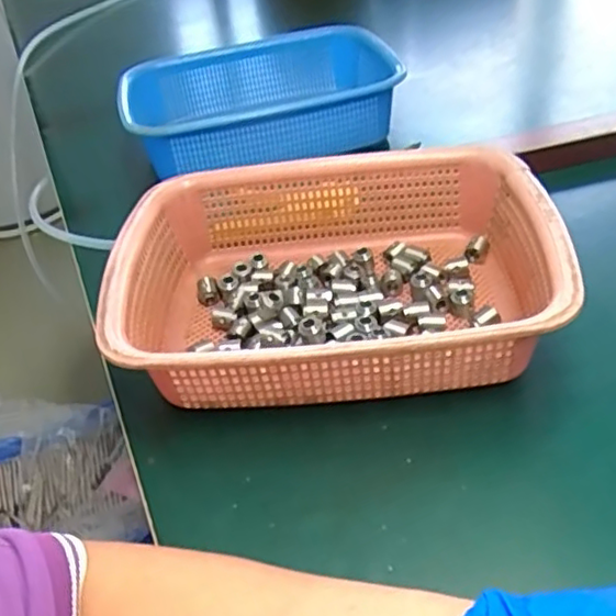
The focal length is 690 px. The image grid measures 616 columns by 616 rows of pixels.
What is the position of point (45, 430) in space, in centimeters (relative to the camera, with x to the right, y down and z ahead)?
(-46.3, 21.7, 120.9)

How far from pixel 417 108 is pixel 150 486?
0.599m

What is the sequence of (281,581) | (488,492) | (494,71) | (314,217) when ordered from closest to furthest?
(281,581), (488,492), (314,217), (494,71)

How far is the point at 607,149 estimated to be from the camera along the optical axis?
65.1cm

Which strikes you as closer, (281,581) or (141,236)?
(281,581)

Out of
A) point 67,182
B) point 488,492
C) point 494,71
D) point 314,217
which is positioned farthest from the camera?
point 67,182

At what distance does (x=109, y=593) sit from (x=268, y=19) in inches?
50.22

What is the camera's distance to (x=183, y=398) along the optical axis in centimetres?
43.5

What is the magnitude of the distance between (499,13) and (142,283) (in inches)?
41.88

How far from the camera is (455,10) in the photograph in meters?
1.240

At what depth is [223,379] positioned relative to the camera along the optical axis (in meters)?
0.415

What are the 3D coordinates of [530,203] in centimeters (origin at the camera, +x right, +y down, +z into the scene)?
(15.4, -7.2, 47.3)

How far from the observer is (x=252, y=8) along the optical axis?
1.345 meters

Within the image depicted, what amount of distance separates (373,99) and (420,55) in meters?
0.635

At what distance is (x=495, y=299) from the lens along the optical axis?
51.1 cm

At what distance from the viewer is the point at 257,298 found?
0.514m

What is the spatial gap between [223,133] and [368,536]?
0.435 metres

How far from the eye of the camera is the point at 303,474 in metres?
0.411

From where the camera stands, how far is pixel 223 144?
2.255ft

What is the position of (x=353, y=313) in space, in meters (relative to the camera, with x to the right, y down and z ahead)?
(0.033, 0.004, 0.497)

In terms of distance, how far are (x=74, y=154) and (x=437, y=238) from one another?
58.0 centimetres

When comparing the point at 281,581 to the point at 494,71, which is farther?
the point at 494,71

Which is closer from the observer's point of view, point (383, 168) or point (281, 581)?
point (281, 581)
